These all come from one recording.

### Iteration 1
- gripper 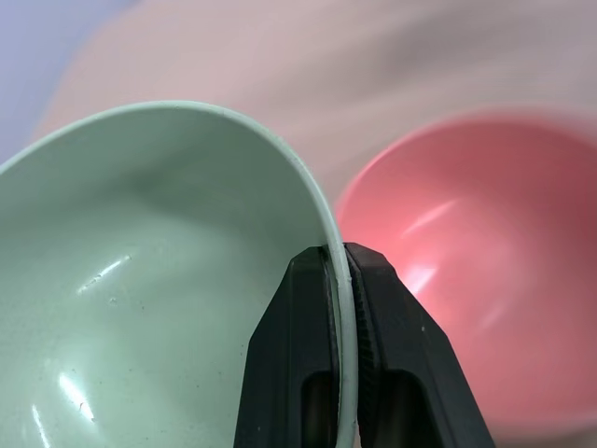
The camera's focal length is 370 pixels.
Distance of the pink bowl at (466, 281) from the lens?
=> 19.3 cm

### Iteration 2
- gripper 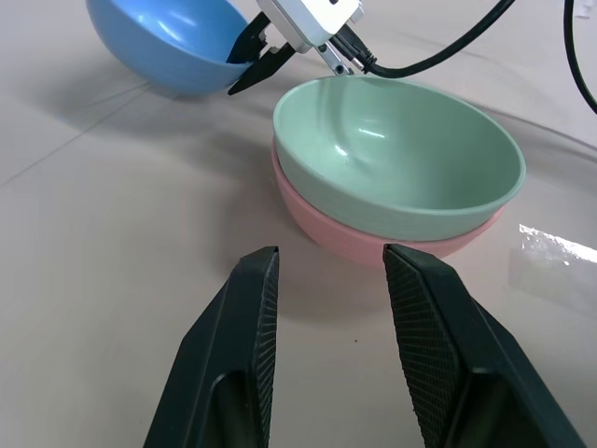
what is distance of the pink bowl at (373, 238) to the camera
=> 17.0 cm
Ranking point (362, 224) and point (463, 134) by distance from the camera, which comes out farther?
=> Point (463, 134)
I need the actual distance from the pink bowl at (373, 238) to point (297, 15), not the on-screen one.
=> 13.4 cm
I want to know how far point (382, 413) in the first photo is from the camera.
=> 6.2 cm
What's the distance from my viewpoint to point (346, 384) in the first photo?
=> 6.7 cm
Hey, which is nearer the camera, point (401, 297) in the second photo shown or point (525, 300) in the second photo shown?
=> Point (401, 297) in the second photo shown
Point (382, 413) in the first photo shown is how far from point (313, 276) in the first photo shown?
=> 2.7 cm
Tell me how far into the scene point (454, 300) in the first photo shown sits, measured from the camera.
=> 19.2 cm
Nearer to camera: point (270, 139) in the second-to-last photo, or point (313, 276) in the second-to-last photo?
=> Point (313, 276) in the second-to-last photo
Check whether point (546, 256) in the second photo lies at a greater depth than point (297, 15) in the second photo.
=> Yes
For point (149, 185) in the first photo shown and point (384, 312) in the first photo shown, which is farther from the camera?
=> Point (149, 185) in the first photo shown
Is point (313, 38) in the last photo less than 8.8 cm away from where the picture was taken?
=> No
